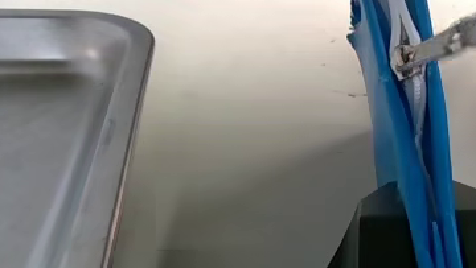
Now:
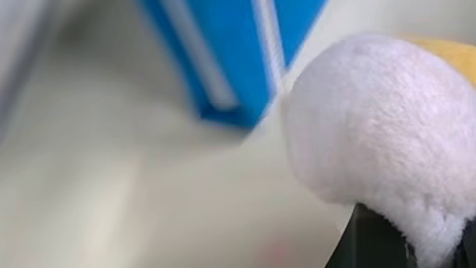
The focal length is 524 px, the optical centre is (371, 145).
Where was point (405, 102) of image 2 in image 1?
out of view
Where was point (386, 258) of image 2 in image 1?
on the gripper
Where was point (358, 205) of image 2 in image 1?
on the gripper
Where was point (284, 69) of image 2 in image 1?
out of view
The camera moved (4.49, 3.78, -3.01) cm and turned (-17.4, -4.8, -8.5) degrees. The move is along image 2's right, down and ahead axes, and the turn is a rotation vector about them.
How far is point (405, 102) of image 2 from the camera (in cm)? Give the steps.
Same point in image 1: out of view, so can't triangulate
Depth ≈ 7.6 cm
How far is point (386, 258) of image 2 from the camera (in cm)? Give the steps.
Same point in image 1: it moves with the camera, so can't triangulate
Depth ≈ 6.9 cm
